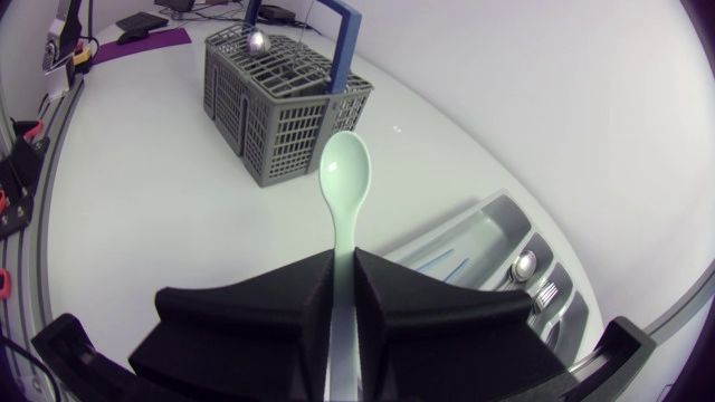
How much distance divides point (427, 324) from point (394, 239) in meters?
0.270

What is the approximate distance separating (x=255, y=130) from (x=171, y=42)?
639 millimetres

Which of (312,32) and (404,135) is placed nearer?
(404,135)

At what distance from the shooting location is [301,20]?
102.7 cm

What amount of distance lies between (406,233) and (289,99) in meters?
0.211

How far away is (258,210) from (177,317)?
240 millimetres

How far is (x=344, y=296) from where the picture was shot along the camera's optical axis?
0.299ft

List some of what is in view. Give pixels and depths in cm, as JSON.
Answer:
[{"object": "blue basket handle", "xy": [345, 50], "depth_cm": 21.8}, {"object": "mint spoon", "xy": [345, 180], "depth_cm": 11.2}]

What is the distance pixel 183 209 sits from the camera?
0.234 metres

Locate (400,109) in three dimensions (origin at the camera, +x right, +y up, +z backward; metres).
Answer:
(0.128, 0.189, -0.583)

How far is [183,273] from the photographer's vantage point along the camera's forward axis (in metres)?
0.190

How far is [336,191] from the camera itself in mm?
110

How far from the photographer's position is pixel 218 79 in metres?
0.287

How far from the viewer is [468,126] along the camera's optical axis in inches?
25.63

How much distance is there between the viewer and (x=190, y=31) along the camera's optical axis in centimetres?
64.6

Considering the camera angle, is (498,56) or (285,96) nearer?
(285,96)

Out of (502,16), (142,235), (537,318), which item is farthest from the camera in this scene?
(502,16)

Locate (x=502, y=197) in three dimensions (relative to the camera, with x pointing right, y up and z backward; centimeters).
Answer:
(25.1, -1.4, -35.6)
